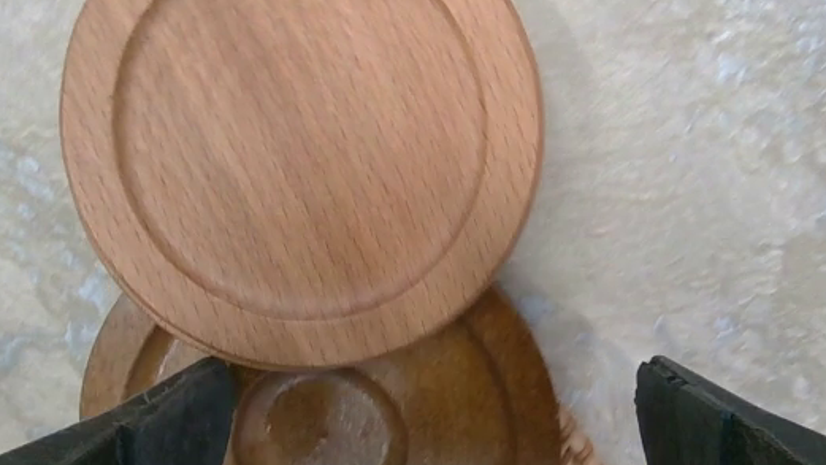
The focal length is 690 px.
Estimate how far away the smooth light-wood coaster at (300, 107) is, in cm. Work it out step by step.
True size ≈ 9.4 cm
Opposite edges: (62, 138), (541, 138)
Size in pixels = 541 - 62 = 479 px
Depth = focal length × true size / size in pixels = 690 × 9.4 / 479 = 13.5 cm
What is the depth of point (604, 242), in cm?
16.2
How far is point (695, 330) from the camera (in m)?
0.17
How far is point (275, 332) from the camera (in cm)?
14.3
